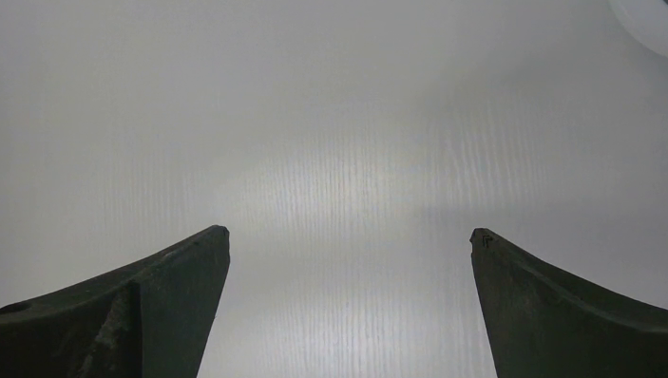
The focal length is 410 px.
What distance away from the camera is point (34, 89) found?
0.412 m

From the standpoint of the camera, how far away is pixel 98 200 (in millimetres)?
382

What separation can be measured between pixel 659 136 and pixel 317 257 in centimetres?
22.7

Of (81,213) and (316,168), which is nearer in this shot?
(316,168)

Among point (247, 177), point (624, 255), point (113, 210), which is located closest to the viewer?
point (624, 255)

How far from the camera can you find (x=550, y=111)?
0.241 m

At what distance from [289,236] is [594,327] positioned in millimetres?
255

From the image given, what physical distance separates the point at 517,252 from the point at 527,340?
2.6cm

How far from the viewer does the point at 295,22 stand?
12.03 inches

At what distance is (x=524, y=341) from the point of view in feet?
0.320

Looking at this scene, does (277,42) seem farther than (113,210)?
No

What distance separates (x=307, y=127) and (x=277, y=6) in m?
0.096

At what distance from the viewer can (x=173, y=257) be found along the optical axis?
11.2cm

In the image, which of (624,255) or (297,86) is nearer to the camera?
(624,255)

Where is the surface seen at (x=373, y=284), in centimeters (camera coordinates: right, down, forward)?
(2.8, 6.6, 28.5)

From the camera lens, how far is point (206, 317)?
0.133 metres

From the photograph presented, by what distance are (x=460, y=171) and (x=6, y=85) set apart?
17.59 inches

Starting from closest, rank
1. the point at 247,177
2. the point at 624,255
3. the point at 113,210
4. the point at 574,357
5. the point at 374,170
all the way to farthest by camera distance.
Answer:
the point at 574,357
the point at 624,255
the point at 374,170
the point at 247,177
the point at 113,210

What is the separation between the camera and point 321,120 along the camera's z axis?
0.298 m

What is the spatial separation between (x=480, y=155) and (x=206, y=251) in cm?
18.7

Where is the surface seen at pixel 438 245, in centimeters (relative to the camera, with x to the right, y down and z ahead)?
(6.9, 3.7, 26.7)

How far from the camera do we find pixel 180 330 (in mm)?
113

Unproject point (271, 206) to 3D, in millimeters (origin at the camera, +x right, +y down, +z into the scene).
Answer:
(-47, 13, 315)
